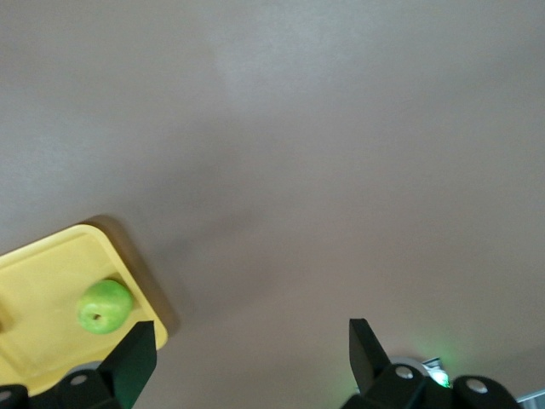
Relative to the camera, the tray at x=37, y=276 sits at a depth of 55.2 centimetres.
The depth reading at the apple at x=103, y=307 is 50.7 centimetres.
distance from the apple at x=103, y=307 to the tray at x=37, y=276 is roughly 14.8 centimetres
